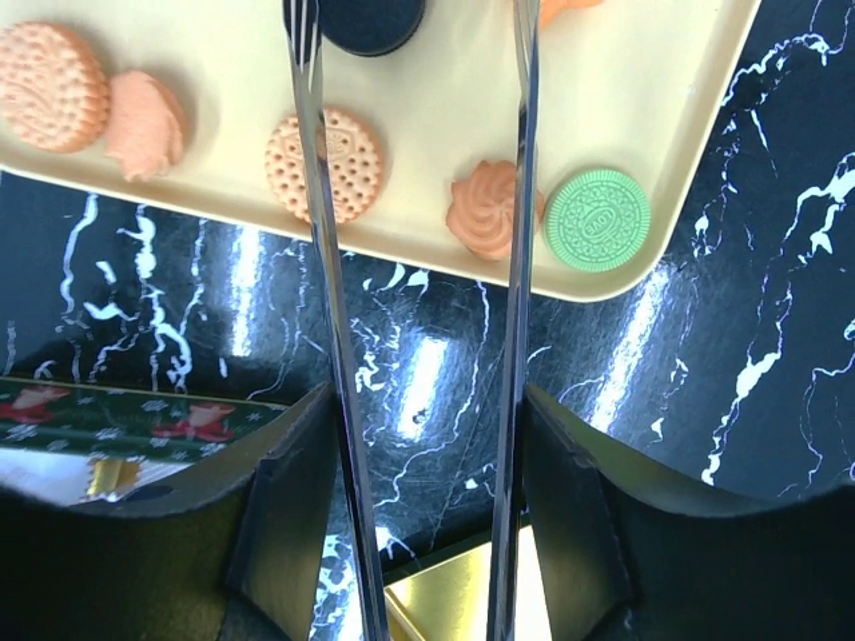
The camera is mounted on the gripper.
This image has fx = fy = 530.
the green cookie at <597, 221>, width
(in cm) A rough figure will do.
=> 4 centimeters
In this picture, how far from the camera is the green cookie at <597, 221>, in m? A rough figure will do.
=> Somewhere near 0.22 meters.
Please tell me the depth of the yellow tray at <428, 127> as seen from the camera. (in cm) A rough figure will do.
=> Looks like 22 centimeters.
